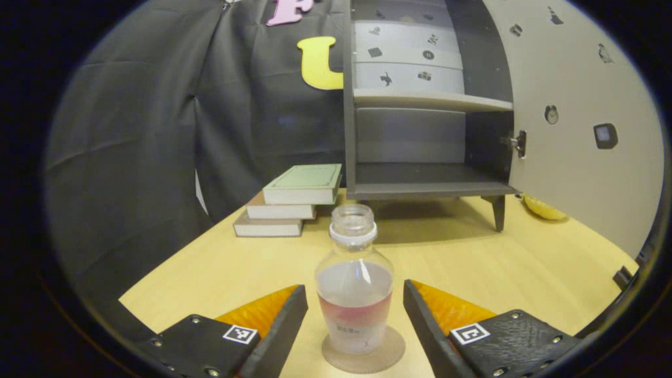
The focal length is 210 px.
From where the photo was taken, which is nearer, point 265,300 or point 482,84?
point 265,300

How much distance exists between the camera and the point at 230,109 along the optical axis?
0.818m

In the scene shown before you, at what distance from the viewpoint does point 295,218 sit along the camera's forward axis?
0.527m

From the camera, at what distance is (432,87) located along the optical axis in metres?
0.560

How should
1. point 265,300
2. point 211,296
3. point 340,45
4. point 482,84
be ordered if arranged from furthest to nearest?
point 340,45 > point 482,84 > point 211,296 > point 265,300

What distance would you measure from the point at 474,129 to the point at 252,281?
71.0 cm

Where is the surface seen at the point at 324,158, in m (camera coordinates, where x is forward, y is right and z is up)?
(0.851, -0.048, 0.143)

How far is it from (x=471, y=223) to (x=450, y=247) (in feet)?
0.460

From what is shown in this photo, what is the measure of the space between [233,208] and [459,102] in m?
1.047

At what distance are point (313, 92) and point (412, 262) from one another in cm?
77.7

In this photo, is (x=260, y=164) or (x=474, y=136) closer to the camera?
(x=474, y=136)

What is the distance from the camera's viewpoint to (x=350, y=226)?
12.7 cm

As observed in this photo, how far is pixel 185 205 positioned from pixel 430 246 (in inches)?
38.40

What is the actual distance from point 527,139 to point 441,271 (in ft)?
1.097

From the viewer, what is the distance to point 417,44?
1.683 ft

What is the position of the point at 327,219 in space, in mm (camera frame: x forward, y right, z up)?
(588, -26, -97)

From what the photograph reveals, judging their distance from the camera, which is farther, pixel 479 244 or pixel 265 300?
pixel 479 244

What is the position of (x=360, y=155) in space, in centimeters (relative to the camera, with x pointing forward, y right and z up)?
(62.8, 7.2, 11.6)

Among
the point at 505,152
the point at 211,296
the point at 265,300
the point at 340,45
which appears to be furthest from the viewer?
the point at 340,45

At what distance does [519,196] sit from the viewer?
1.821ft

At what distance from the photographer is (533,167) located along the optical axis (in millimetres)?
254

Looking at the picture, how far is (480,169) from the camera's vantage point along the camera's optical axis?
0.486 m

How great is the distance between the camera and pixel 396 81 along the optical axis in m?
0.575
